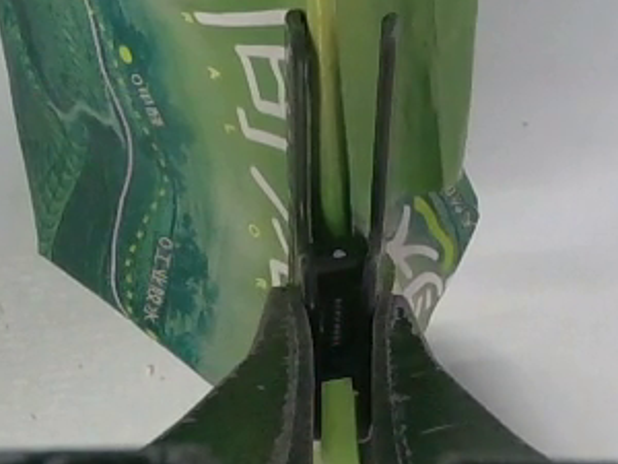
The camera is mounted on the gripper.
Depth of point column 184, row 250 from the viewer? 22.3 cm.
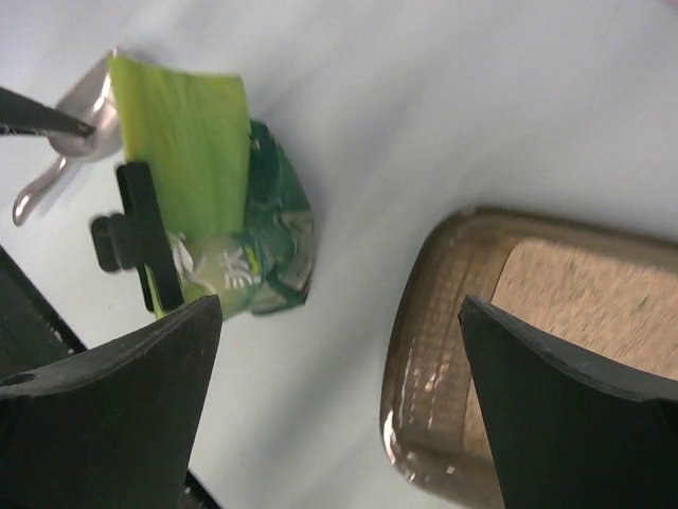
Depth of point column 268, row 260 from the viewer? 33.6 cm.
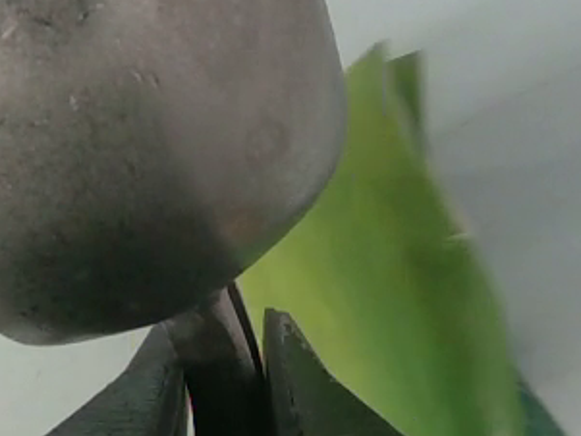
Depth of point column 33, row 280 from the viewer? 8.7 cm.
